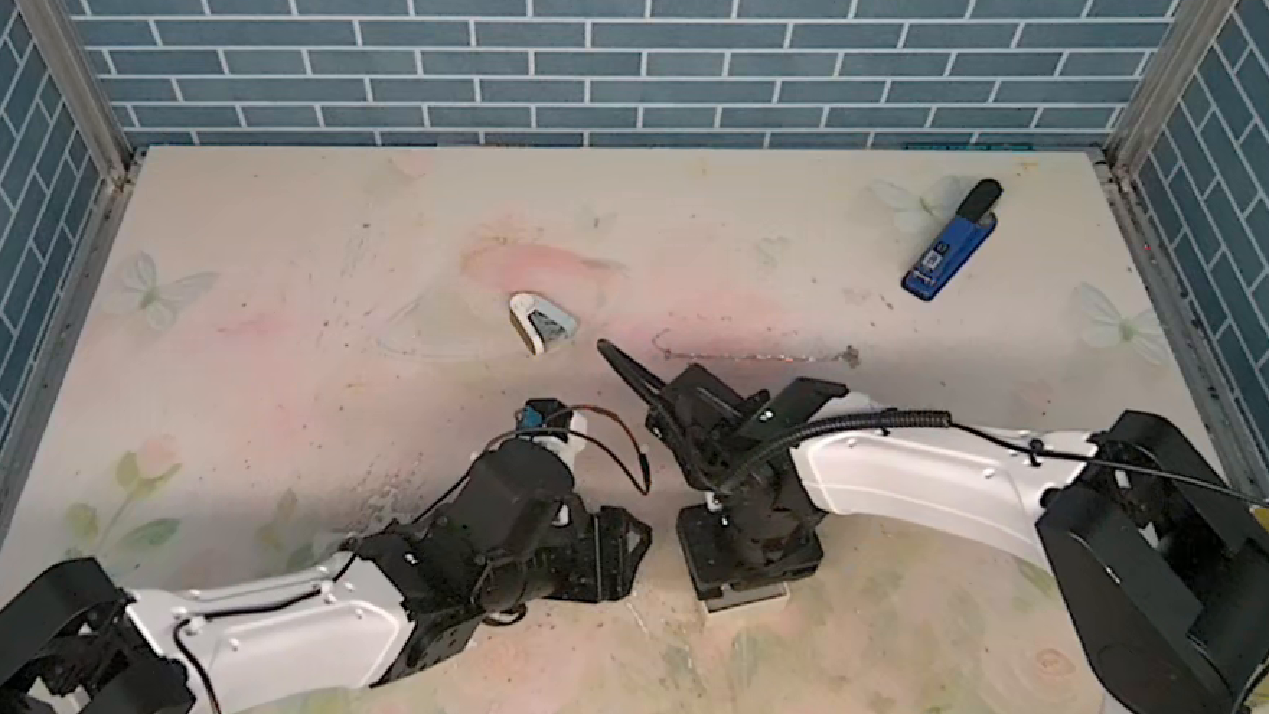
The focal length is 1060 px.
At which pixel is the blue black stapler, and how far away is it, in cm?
(939, 264), 110.3 cm
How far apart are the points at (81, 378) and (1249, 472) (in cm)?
115.2
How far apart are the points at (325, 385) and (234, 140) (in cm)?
38.0
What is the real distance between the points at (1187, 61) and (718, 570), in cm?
79.9
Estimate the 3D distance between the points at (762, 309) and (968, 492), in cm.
56.8
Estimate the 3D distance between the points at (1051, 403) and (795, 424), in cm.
48.9
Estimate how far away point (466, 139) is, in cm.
125.9
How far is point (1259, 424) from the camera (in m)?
1.056
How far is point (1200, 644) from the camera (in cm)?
48.5
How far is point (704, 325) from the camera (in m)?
1.094
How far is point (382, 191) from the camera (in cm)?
121.6
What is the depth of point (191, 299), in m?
1.106
